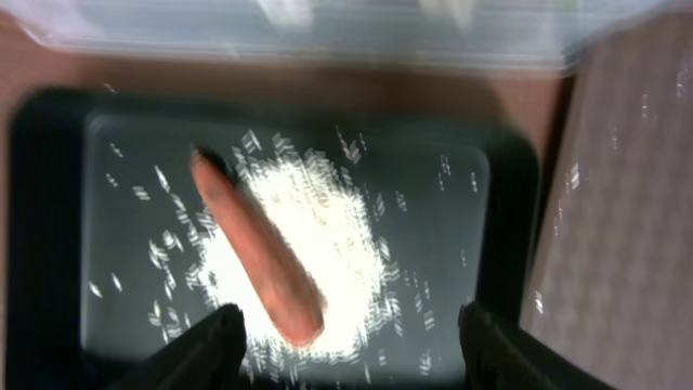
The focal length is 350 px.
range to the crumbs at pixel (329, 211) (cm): 21.5
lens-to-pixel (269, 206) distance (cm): 21.5
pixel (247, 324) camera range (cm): 22.2
